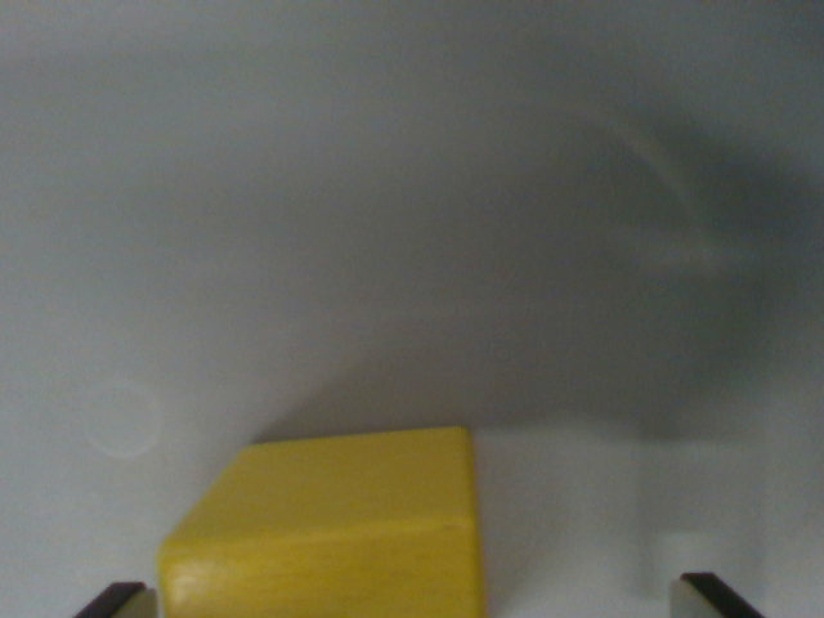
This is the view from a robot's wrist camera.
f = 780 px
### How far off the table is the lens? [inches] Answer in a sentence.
The camera is 5.5 inches above the table.

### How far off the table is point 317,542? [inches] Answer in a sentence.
Relative to the table, the height of point 317,542 is 1.7 inches.

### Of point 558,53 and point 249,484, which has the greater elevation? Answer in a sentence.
The one that's higher is point 249,484.

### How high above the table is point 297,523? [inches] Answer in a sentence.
Measured up from the table, point 297,523 is at 1.5 inches.

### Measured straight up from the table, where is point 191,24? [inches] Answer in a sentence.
Point 191,24 is 0.0 inches above the table.

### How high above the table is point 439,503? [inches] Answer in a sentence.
Point 439,503 is 1.4 inches above the table.

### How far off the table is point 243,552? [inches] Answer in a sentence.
Point 243,552 is 1.7 inches above the table.

